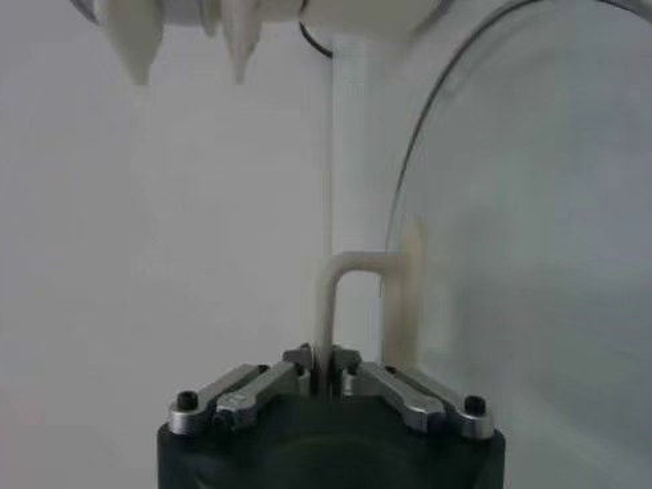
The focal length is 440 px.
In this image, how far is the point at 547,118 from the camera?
175mm

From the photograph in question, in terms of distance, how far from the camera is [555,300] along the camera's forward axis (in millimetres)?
174

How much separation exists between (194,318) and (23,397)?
0.714 ft

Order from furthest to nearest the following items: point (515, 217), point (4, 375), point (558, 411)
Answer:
point (4, 375)
point (515, 217)
point (558, 411)

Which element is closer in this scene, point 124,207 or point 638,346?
point 638,346

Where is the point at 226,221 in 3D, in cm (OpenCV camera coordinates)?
(-12.3, -2.8, 53.1)

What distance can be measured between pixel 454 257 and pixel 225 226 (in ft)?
1.110

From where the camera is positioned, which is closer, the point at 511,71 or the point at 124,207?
the point at 511,71

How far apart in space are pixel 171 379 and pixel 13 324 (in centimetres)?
19.4

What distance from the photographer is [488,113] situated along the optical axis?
0.701 feet

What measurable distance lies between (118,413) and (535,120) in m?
0.530

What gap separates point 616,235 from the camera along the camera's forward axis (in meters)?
0.147

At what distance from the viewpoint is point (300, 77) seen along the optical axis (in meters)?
0.550

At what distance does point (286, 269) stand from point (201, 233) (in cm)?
11.3

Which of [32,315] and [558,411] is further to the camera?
[32,315]

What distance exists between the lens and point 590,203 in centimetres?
15.6

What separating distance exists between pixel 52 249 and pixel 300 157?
1.039 feet

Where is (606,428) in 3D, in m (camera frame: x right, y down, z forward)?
(0.095, 0.062, 0.152)

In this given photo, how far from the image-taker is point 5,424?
484mm

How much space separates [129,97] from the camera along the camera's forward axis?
0.511 metres

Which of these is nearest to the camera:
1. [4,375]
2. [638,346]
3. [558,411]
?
[638,346]

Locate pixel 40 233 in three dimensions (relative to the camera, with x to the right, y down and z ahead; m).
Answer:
(-0.336, -0.013, 0.493)

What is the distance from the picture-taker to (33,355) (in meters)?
0.490
